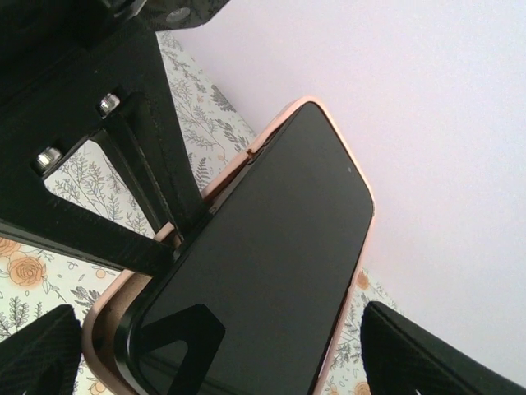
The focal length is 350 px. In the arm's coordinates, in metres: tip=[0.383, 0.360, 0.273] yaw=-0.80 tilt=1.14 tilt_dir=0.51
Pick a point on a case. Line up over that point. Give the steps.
Case: pixel (105, 329)
Where the gripper would land: (212, 332)
Offset right in the picture ~ -0.028 m
Offset up in the picture ~ -0.002 m
Picture right, in the arm's axes = (cos(yaw), sin(yaw)) = (cos(-0.80), sin(-0.80)) = (0.697, -0.717)
Picture up, in the arm's axes = (-sin(yaw), cos(yaw)) = (0.717, 0.697)
Move = offset right * picture right + offset up * picture up = -0.028 * (0.697, -0.717) + (-0.002) * (0.717, 0.697) = (-0.021, 0.019) m
New position = tip + move = (0.383, 0.360) + (-0.021, 0.019) = (0.362, 0.379) m
Length of the move = sqrt((-0.021)**2 + 0.019**2) = 0.028 m
Lined up to begin with (within 0.02 m)? 0.028 >= 0.02, so no
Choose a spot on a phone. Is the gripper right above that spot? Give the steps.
Phone: pixel (278, 239)
Where the gripper would land: (212, 332)
Offset right in the picture ~ 0.026 m
Offset up in the picture ~ 0.036 m
Picture right, in the arm's axes = (cos(yaw), sin(yaw)) = (cos(-0.80), sin(-0.80)) = (0.697, -0.717)
Picture up, in the arm's axes = (-sin(yaw), cos(yaw)) = (0.717, 0.697)
Move = offset right * picture right + offset up * picture up = 0.026 * (0.697, -0.717) + 0.036 * (0.717, 0.697) = (0.044, 0.006) m
New position = tip + move = (0.383, 0.360) + (0.044, 0.006) = (0.427, 0.366) m
Length of the move = sqrt(0.044**2 + 0.006**2) = 0.044 m
Lined up (within 0.02 m)? 0.044 >= 0.02, so no
